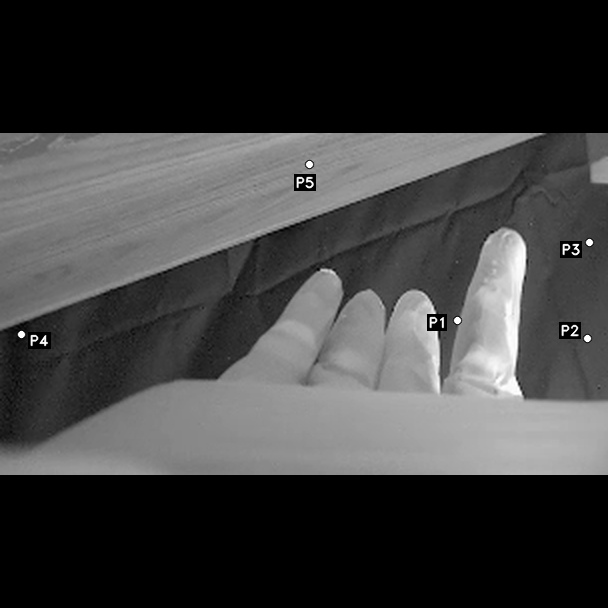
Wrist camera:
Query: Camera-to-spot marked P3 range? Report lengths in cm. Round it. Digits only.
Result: 57
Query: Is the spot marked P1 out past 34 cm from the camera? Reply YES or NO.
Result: YES
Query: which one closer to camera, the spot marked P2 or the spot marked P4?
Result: spot marked P2
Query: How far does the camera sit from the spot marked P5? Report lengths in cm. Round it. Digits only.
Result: 49
